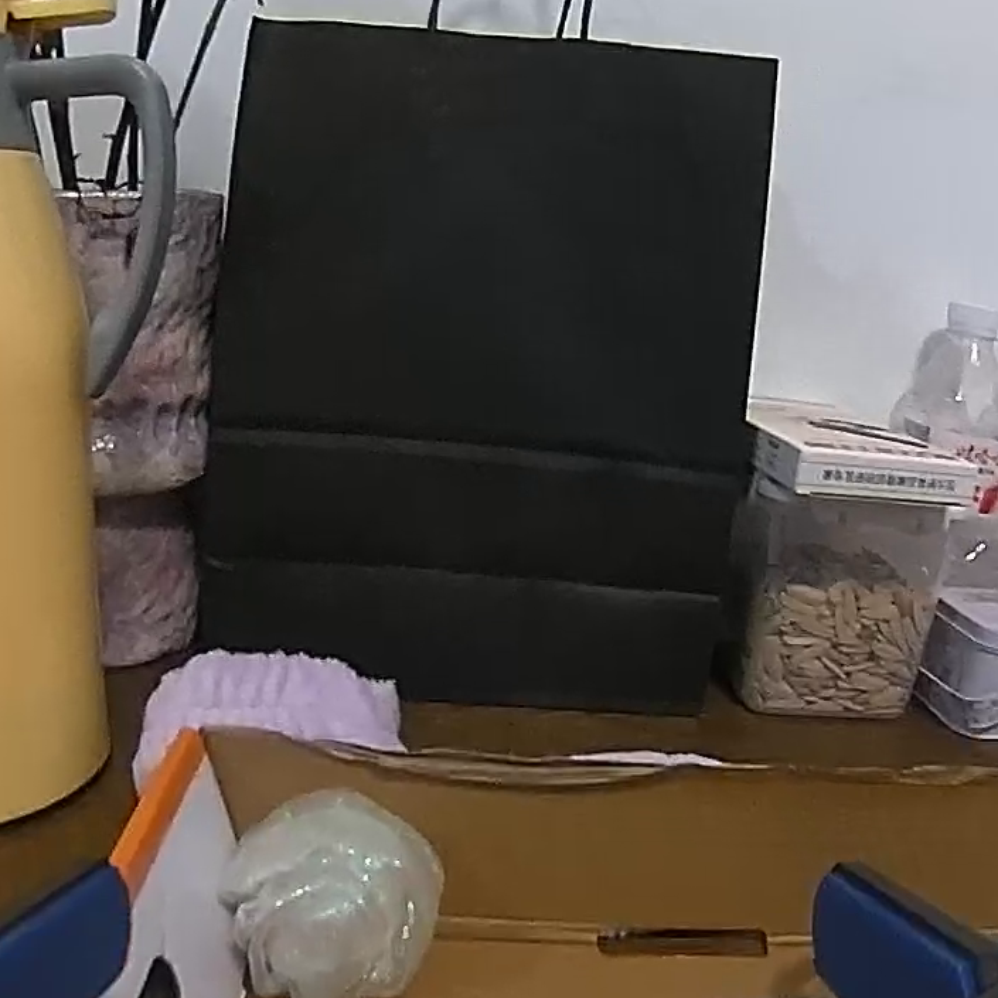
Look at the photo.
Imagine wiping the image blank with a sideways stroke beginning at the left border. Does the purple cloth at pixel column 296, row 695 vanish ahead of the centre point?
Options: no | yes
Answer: yes
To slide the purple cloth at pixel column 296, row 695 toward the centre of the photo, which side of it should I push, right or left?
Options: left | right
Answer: left
